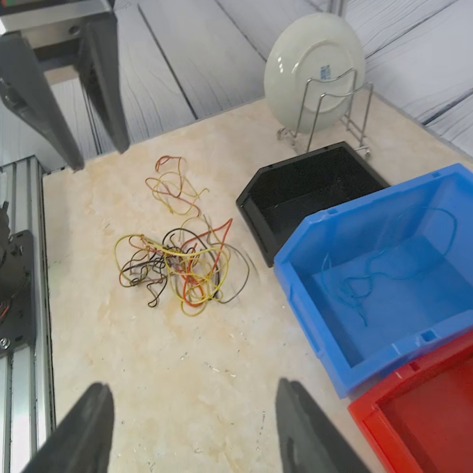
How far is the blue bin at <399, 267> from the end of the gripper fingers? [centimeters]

Roughly 42.2 cm.

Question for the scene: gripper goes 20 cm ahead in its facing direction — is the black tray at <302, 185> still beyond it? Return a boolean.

True

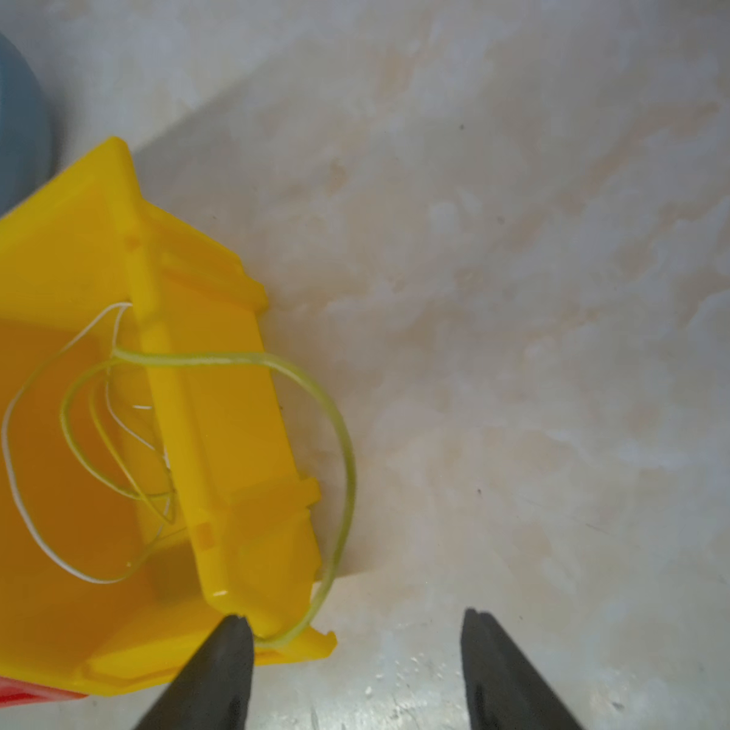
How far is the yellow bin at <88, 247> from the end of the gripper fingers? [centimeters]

Roughly 16.2 cm.

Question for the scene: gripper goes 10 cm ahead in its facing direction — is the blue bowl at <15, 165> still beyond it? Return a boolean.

True

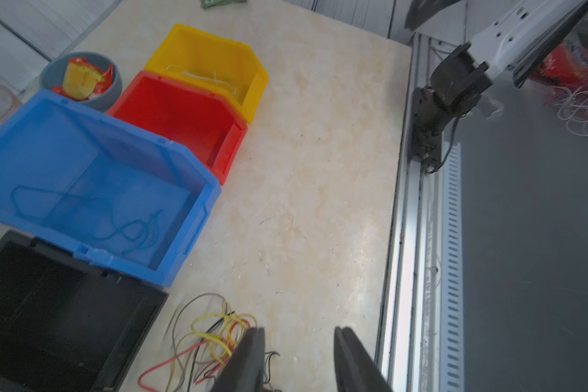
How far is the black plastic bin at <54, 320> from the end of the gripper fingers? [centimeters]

Roughly 38.1 cm.

